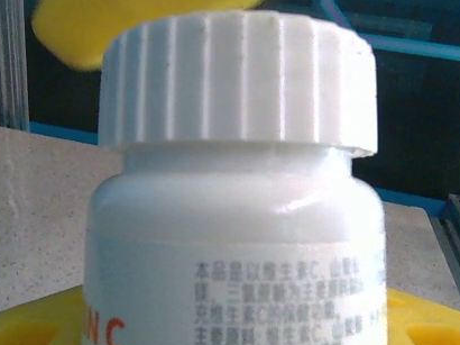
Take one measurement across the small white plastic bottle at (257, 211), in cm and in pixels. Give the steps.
Real span ≈ 3.7 cm
Edge pixels: (89, 211), (383, 211)
Span in the image = 383 - 89 = 294 px
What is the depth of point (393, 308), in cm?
7.5
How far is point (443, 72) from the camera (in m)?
0.596
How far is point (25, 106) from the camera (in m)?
0.763
